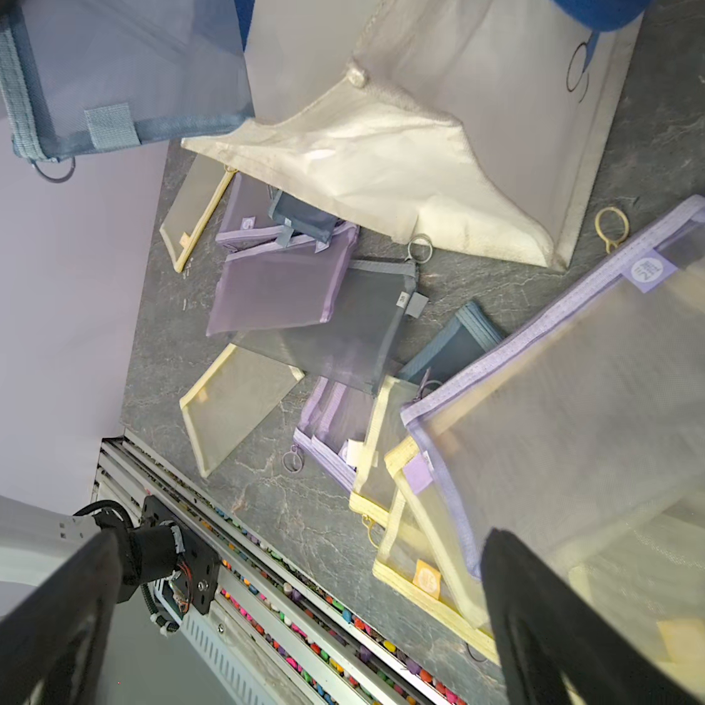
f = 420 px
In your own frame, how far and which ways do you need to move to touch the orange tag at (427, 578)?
Right by 0.10 m / down by 0.22 m / forward by 0.14 m.
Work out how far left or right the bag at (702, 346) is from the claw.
Right by 0.24 m.
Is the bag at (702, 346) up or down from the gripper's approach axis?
Down.
